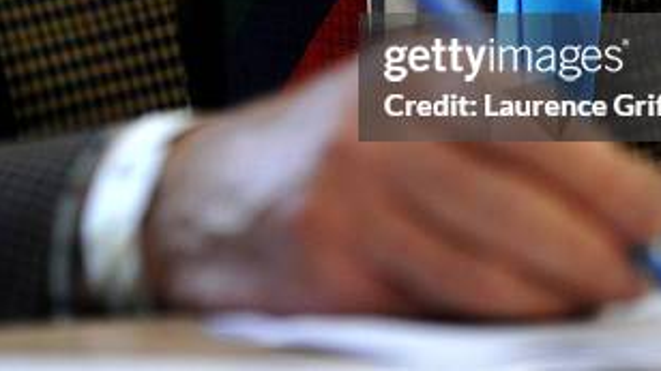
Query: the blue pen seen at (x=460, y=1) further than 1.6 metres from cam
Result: No.
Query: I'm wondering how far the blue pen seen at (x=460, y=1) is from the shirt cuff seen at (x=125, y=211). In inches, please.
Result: 3.8 inches.
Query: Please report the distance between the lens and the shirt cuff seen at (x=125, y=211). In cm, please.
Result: 69.6 centimetres.
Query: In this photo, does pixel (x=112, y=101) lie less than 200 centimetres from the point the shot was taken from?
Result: Yes.
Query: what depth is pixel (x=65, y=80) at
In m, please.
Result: 0.906 metres.
